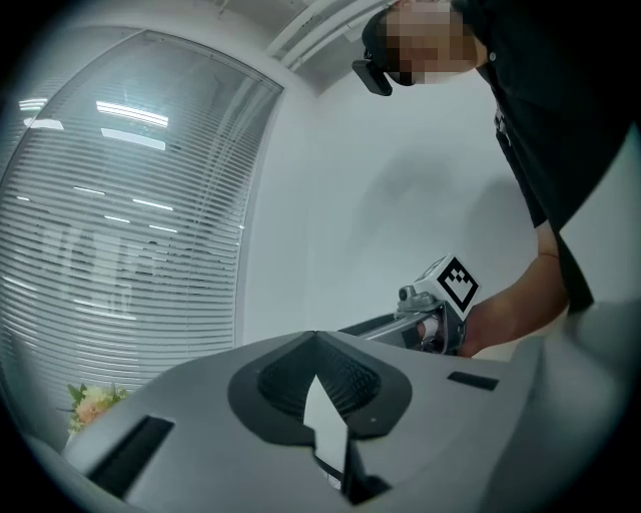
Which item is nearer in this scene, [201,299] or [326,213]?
[201,299]

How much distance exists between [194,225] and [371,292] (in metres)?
0.645

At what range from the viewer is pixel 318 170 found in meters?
0.785

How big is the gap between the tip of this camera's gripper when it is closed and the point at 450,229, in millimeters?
453

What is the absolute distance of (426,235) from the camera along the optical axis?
39.7cm

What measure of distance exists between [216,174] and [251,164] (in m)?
0.171

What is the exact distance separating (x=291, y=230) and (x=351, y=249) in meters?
0.295

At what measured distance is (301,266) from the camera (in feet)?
2.364

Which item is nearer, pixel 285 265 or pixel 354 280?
pixel 354 280

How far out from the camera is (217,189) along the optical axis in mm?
478

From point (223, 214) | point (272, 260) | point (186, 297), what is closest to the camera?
point (186, 297)

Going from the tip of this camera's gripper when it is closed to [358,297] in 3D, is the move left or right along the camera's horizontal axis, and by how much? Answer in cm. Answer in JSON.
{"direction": "right", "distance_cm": 13.4}

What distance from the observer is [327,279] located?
651mm

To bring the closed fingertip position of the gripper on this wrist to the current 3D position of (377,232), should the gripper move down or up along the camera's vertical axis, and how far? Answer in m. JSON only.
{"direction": "up", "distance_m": 0.138}

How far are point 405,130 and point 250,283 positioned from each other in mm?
844

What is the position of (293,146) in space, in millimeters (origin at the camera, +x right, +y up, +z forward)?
(-147, 636, 755)

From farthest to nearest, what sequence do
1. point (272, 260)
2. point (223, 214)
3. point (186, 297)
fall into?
point (272, 260), point (223, 214), point (186, 297)

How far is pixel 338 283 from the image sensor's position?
60.6 cm

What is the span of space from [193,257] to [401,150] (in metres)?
0.823

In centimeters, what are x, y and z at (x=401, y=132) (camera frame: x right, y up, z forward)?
(32.3, 49.1, 45.5)

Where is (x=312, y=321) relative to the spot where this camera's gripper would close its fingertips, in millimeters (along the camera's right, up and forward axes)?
(-38, -247, 559)

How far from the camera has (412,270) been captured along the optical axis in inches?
16.43

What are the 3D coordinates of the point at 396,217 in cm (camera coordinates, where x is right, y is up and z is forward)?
(25.9, 13.1, 47.0)

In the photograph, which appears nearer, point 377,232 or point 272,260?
point 377,232

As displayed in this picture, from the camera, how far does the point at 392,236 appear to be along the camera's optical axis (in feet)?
1.556

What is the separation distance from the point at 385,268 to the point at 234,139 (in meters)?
0.817

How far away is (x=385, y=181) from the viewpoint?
0.507 meters
